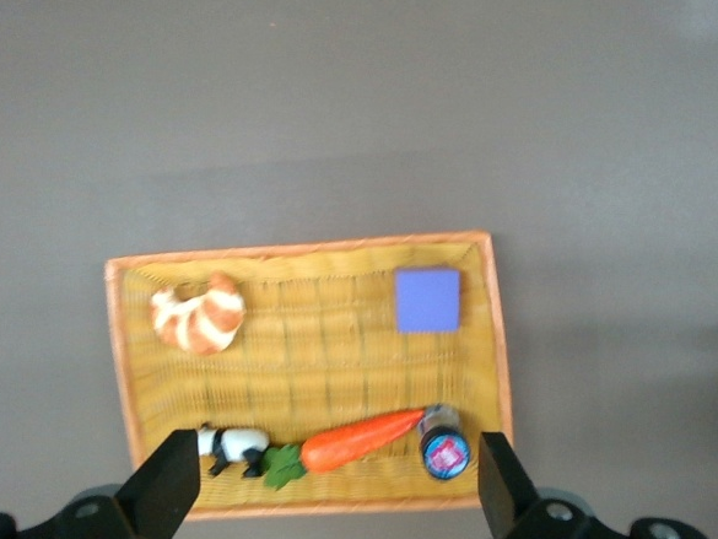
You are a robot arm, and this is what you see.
How far into the scene is the spot at pixel (548, 415), counting from the camera, in mm? Just the number.
Answer:
537
Could you check which is nearer to the camera, the spot at pixel (198, 156) or the spot at pixel (514, 510)?
Answer:
spot at pixel (514, 510)
how far between the spot at pixel (514, 510) and the spot at pixel (198, 156)
[mm] Just the number.
Answer:
521
